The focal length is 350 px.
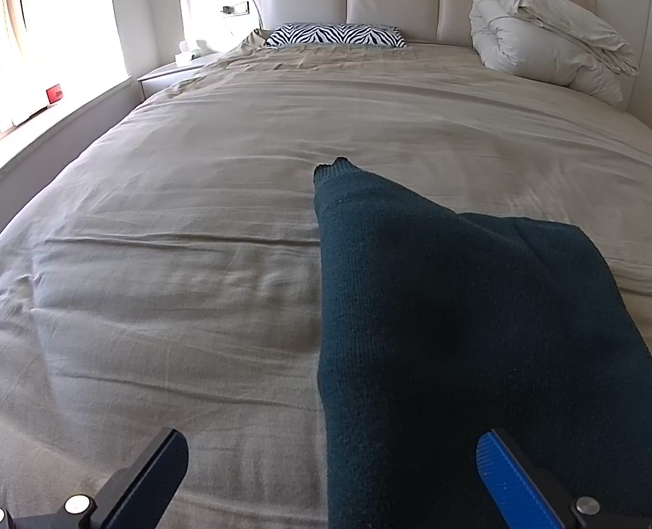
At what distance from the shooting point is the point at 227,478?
14.6cm

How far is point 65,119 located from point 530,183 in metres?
1.717

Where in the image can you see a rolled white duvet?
(549, 52)

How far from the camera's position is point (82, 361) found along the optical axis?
197mm

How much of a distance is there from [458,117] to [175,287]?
1.814ft

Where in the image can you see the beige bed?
(171, 252)

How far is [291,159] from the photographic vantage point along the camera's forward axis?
40.8 centimetres

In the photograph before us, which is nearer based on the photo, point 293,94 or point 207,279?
point 207,279

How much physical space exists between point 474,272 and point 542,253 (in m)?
0.079

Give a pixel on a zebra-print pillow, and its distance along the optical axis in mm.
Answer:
[342,36], 1335 mm

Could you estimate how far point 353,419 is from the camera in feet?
0.419

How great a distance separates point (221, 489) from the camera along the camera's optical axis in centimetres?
14.2

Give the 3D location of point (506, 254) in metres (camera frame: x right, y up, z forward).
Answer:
(0.119, 0.011, 0.212)

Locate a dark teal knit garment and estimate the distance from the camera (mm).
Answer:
[451, 355], 159 mm

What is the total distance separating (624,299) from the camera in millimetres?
242

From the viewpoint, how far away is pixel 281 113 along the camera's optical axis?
1.835 feet

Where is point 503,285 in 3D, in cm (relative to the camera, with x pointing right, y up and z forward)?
(10.6, -1.0, 19.2)

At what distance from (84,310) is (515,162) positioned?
1.753 ft

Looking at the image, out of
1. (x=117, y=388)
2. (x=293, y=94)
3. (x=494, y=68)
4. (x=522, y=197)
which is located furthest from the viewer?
(x=494, y=68)

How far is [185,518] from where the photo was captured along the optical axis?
0.420ft

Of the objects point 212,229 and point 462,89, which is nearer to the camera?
point 212,229
